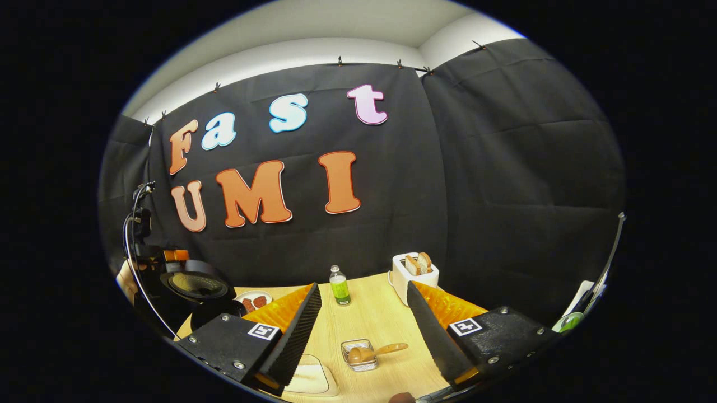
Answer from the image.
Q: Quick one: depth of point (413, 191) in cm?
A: 88.2
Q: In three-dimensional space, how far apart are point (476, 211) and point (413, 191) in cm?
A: 34.7
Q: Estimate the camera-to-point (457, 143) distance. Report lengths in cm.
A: 77.7
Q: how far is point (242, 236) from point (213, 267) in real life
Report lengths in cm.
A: 36.6
